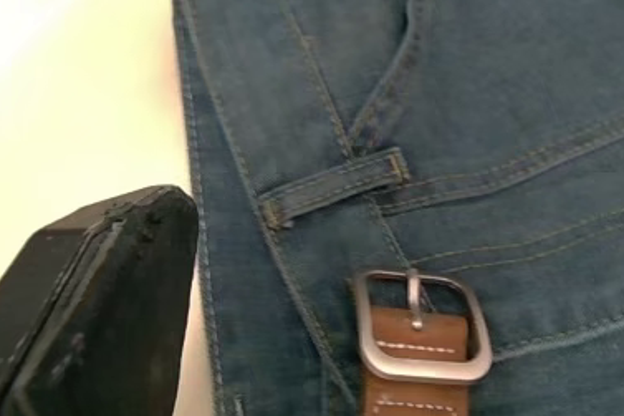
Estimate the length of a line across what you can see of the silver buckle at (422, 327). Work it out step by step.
Physical span: about 4.0 cm
Edge pixels: (358, 327), (485, 327)
Span in pixels = 485 - 358 = 127 px
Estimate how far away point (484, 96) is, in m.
0.270
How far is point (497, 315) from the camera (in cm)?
22.0
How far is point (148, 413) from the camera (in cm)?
7.5
